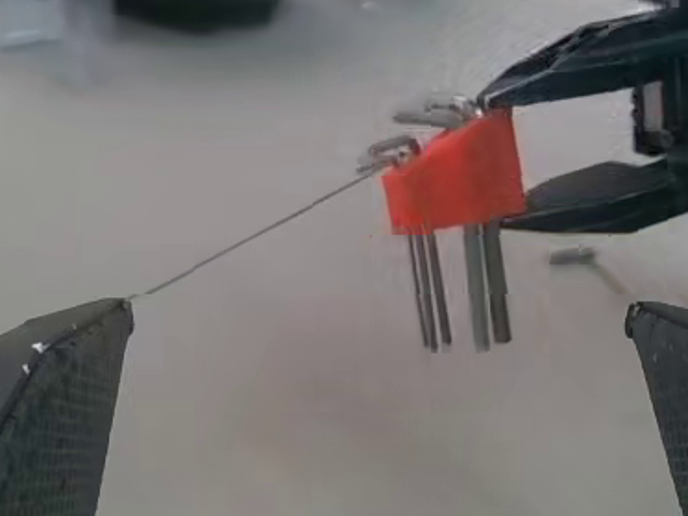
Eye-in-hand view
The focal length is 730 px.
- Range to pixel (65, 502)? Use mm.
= 75
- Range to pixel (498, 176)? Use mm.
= 185
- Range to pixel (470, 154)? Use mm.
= 182
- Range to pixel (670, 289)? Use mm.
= 352
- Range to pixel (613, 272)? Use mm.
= 355
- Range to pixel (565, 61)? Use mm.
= 183
